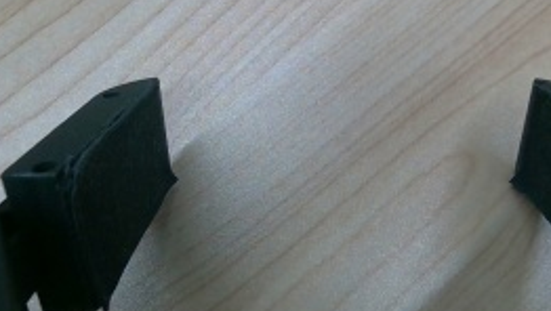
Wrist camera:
dist the surface at column 129, row 295 to the surface at column 318, row 162 (centimetres): 5
nearer item, the surface at column 318, row 162 vs the surface at column 80, row 164: surface at column 80, row 164
the surface at column 312, row 116 camera depth (centimetres): 11
depth at the surface at column 129, row 295 (centimetres): 10
point-to-point distance the surface at column 80, row 164–the surface at column 289, row 194 (centimetres): 5
the surface at column 234, row 85 → the surface at column 312, row 116 length (centimetres): 2
